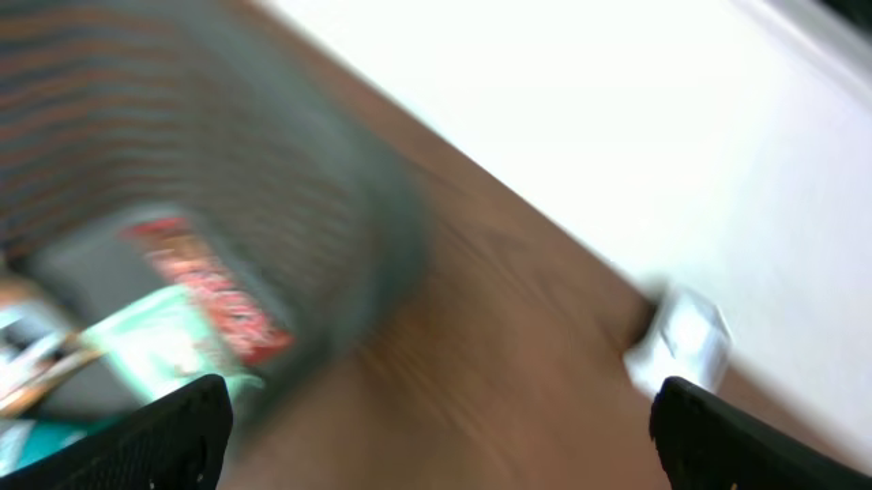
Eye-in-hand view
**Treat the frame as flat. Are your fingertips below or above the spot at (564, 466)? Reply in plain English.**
The fingertips appear above the spot at (564, 466) in the frame.

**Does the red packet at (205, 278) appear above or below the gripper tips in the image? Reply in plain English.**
In the image, the red packet at (205, 278) is above the gripper tips.

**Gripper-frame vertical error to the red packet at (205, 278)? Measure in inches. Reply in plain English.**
Shift 6.0 inches down.

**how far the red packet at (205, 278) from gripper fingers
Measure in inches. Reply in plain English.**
It's 16.5 inches.

